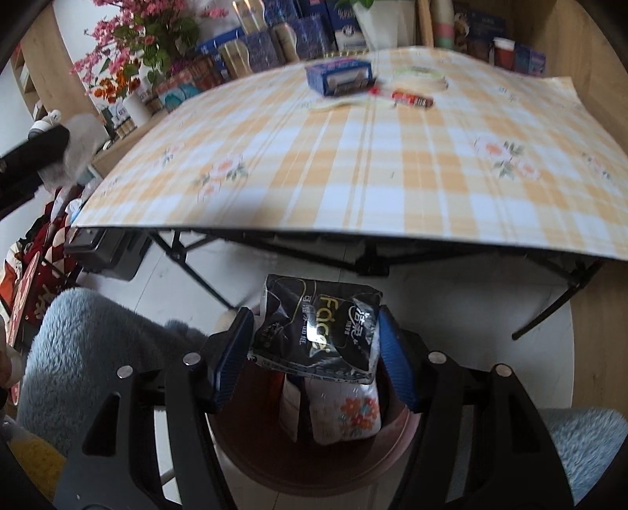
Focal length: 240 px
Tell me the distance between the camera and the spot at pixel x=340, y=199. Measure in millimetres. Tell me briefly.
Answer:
165 mm or so.
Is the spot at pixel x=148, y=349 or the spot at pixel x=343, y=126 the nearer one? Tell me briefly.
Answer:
The spot at pixel x=343, y=126.
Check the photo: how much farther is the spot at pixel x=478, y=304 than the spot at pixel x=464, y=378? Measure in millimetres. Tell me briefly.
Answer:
The gap is 477 mm.
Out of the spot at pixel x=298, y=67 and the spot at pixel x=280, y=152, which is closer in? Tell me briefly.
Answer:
Pretty sure it's the spot at pixel x=280, y=152.
